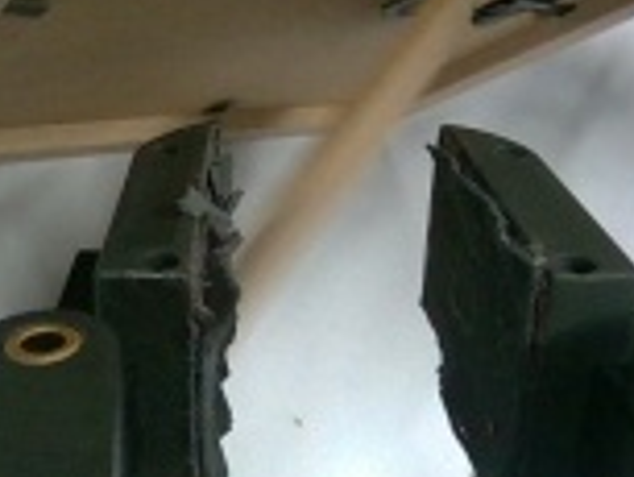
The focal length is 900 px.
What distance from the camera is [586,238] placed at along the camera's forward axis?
0.080 m

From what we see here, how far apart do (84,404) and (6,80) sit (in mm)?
88

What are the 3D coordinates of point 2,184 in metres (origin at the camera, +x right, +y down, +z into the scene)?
(-0.056, -0.010, 0.155)

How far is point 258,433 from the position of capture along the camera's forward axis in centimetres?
15.7

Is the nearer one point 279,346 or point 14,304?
point 14,304

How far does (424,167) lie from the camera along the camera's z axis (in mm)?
211

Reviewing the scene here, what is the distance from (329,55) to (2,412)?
123 mm

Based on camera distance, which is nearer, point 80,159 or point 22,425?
point 22,425

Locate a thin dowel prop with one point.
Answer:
[362,122]

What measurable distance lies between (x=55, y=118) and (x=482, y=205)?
0.315 ft

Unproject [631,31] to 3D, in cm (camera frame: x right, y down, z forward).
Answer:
(10.0, -6.7, 29.2)

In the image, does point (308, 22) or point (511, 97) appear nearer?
point (308, 22)

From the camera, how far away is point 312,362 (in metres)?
0.169

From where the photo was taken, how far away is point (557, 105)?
251 mm

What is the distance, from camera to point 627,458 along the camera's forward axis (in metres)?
0.077

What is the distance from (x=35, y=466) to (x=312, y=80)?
0.447 ft

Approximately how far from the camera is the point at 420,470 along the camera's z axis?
17.0 centimetres

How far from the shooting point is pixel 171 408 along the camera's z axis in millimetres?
77
